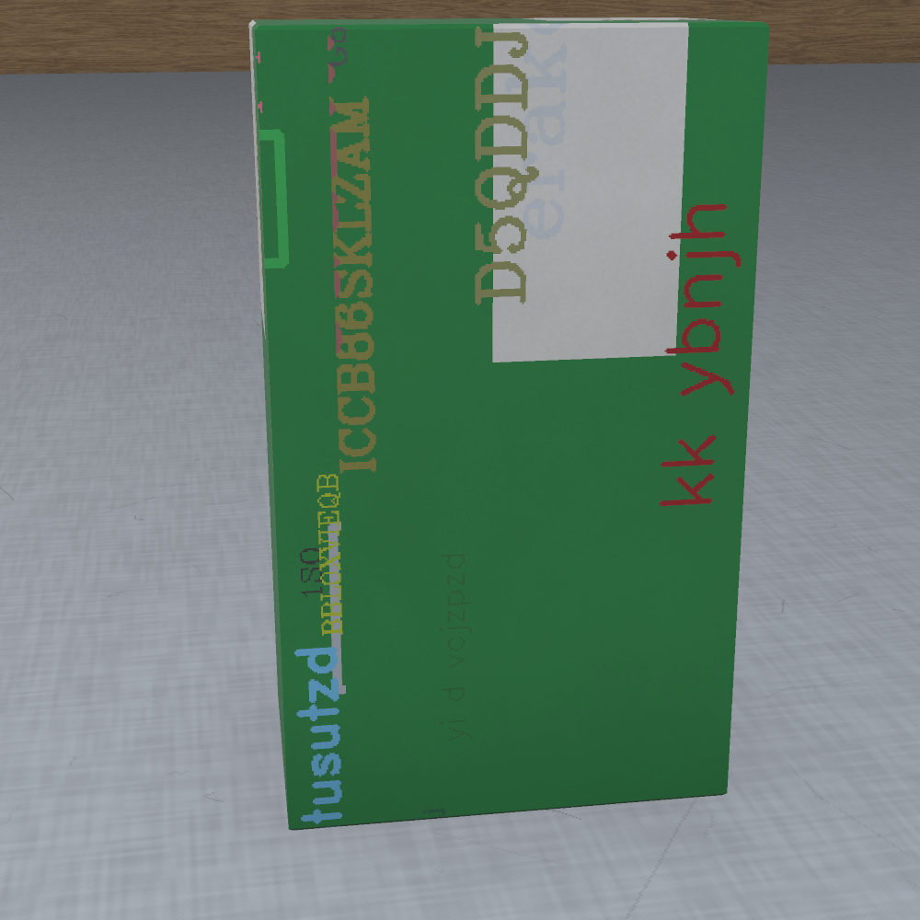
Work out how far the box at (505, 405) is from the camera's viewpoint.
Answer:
Maybe 284mm.
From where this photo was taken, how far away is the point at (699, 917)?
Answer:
About 275mm from the camera.
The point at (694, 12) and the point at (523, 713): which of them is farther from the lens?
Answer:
The farther one is the point at (694, 12).
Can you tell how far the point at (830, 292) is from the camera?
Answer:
Roughly 850mm.
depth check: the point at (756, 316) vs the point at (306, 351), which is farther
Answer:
I think the point at (756, 316).
